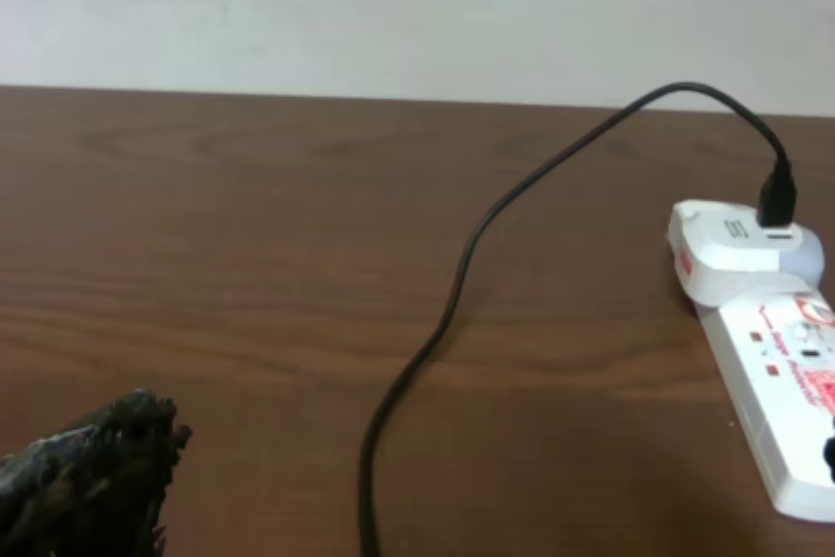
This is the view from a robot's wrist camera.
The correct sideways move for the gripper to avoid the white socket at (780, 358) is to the left.
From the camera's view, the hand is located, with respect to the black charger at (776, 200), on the left.
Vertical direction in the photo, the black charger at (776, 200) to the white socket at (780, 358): down.
